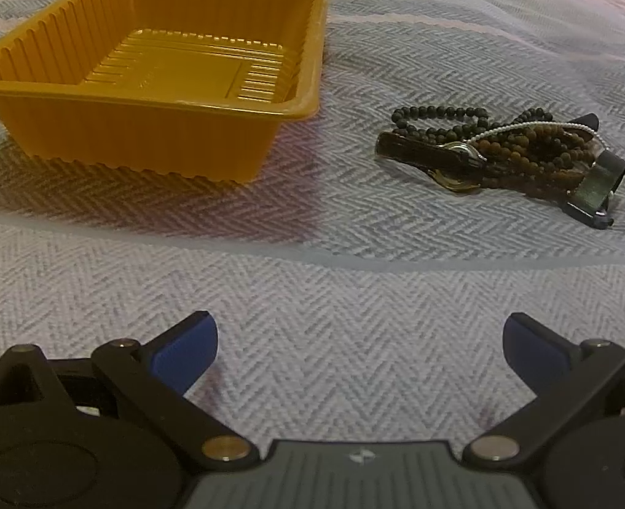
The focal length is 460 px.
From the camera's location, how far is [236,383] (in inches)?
6.56

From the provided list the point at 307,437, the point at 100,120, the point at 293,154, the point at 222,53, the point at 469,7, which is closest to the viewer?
the point at 307,437

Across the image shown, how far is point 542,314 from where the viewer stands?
20.3 centimetres

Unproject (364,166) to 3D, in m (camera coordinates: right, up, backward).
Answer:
(0.033, 0.057, -0.293)

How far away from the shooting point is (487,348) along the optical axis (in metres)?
0.189

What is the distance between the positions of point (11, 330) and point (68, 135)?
0.113 metres

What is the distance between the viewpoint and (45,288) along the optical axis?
18.0cm

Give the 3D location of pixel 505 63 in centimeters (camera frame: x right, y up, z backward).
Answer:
(18.2, 18.0, -38.0)

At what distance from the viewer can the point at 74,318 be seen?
0.565ft

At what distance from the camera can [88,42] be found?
303 millimetres

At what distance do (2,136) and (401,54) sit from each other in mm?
335

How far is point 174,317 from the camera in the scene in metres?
0.182

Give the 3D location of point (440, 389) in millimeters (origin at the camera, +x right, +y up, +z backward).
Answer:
(50, -55, -174)

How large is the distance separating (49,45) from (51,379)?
0.907ft

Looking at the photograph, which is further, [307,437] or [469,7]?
[469,7]

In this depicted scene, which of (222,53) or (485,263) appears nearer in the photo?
(485,263)

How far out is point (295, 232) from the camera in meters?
0.236

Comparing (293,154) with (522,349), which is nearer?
(522,349)

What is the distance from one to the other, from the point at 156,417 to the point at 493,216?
24.2cm

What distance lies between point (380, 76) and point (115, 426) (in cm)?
35.8

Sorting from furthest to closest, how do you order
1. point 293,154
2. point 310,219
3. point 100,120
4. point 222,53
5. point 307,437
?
point 222,53
point 293,154
point 310,219
point 100,120
point 307,437

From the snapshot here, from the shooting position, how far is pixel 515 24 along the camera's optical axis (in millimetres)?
486

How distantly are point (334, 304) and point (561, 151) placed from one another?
22.2 cm
